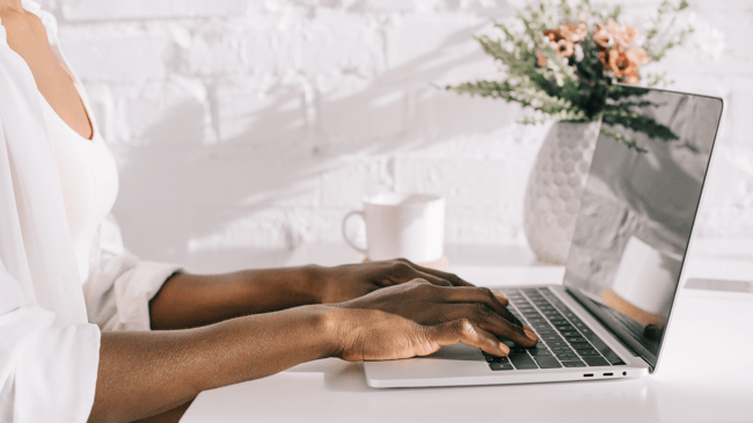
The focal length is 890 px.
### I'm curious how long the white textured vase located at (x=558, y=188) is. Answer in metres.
0.173 metres

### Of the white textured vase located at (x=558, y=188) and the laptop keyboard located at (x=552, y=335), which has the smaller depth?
the laptop keyboard

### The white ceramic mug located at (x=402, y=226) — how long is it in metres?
0.118 metres

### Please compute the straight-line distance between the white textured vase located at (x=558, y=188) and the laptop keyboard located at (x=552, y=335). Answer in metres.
0.299 metres

